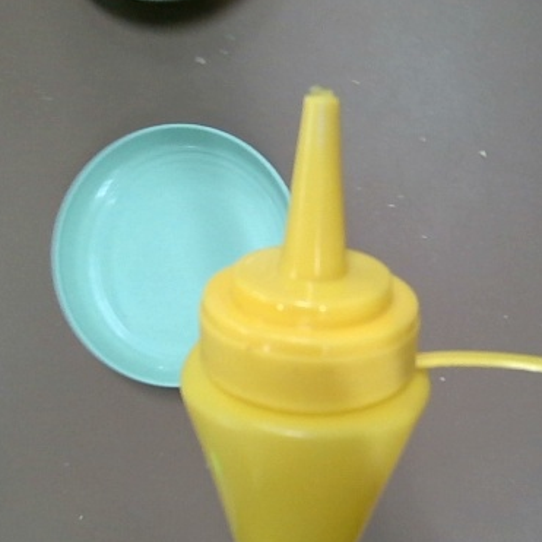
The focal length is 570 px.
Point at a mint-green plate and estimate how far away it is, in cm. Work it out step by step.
Location: (176, 199)
Endpoints: (83, 342), (232, 136)
Apparent span = √((232 − 83)² + (342 − 136)²) = 254 px
Actual span ≈ 19.5 cm
Distance from the camera = focal length × actual span ÷ apparent span = 570 × 19.5 ÷ 254 = 43.8 cm
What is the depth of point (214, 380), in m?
0.090
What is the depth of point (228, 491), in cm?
9.7
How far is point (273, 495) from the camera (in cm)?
9.3
